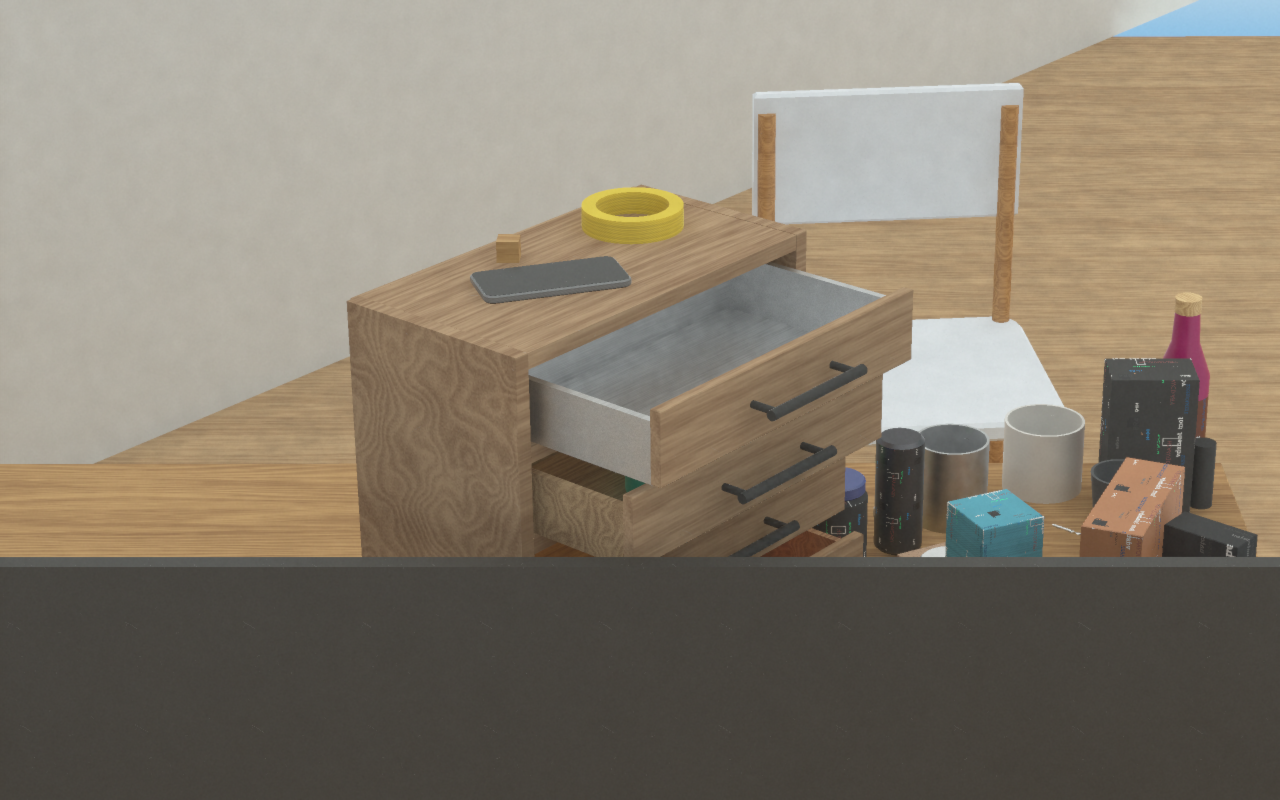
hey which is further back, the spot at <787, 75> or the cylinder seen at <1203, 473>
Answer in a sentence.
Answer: The spot at <787, 75> is further.
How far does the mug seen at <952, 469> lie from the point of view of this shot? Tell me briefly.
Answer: Around 305 centimetres.
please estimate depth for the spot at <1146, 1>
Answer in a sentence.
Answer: It's roughly 758 centimetres from the lens.
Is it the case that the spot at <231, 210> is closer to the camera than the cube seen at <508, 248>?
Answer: No.
